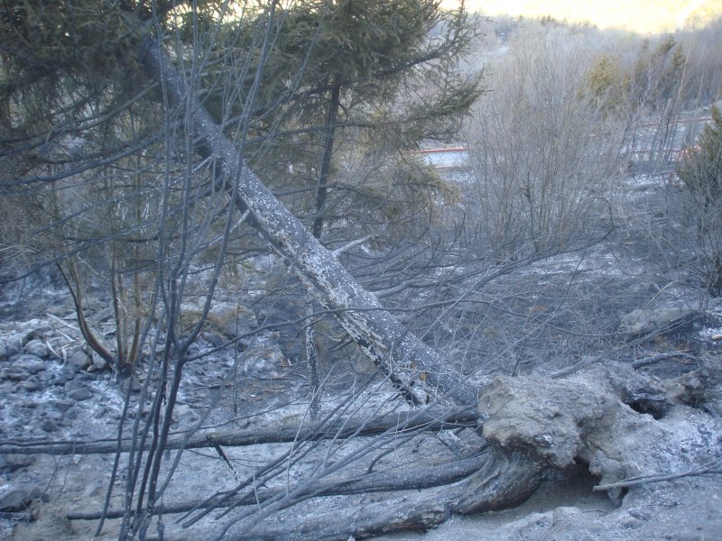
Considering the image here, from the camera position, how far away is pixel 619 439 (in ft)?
10.7

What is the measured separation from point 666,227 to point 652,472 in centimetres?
705

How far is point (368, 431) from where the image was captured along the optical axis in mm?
4207

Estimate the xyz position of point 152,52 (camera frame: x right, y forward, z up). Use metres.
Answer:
(-1.69, 4.88, 1.77)

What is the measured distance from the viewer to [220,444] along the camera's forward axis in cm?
424

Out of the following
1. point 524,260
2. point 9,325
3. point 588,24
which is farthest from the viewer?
point 588,24

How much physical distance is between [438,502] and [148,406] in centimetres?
448

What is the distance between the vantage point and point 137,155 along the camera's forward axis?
17.7 ft

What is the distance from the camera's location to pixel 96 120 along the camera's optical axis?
547 centimetres

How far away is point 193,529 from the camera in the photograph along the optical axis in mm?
3656

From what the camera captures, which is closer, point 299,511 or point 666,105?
point 299,511

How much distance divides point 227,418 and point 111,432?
3.92 feet

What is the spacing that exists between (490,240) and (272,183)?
10.6 ft

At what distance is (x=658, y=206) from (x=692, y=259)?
10.0 ft

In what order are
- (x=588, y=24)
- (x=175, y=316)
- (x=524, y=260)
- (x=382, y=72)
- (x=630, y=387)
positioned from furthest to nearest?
(x=588, y=24), (x=382, y=72), (x=524, y=260), (x=630, y=387), (x=175, y=316)

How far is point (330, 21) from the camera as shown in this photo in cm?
538

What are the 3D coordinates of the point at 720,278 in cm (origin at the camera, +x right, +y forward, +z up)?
(448, 751, -10)

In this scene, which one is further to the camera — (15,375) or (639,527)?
(15,375)

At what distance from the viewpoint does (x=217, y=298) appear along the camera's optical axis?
7910mm

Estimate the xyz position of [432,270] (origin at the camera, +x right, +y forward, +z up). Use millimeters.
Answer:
(822, 6906, -5)

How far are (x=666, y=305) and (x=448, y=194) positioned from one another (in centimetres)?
326

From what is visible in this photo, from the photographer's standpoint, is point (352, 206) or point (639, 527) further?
point (352, 206)

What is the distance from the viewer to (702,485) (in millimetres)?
2842
